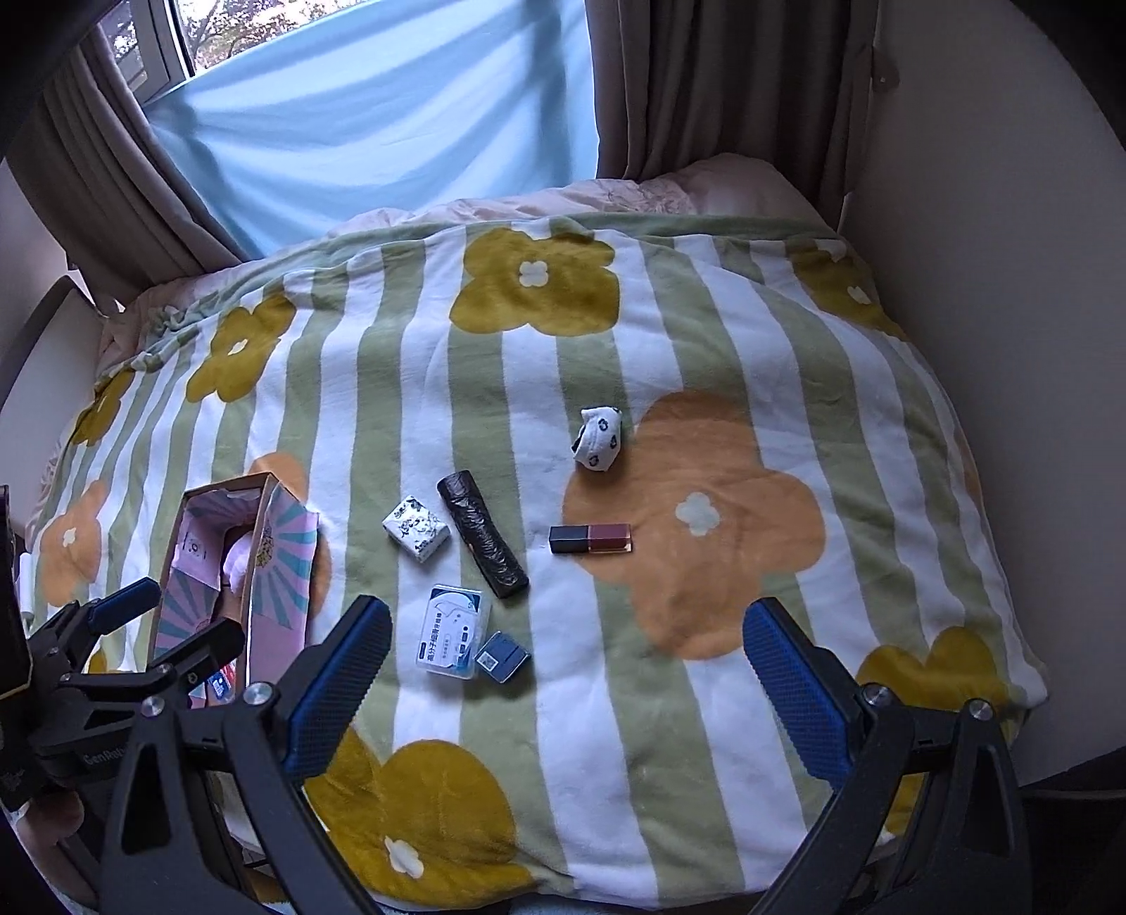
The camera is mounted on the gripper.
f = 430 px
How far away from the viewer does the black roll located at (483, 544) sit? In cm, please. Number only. 44.2
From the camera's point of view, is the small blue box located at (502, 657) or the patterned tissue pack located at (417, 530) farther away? patterned tissue pack
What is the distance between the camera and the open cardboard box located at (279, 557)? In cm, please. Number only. 38.8
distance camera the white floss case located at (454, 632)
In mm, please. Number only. 384
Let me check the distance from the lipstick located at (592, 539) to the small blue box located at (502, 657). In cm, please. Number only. 15.0
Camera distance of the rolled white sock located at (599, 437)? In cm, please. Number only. 45.7
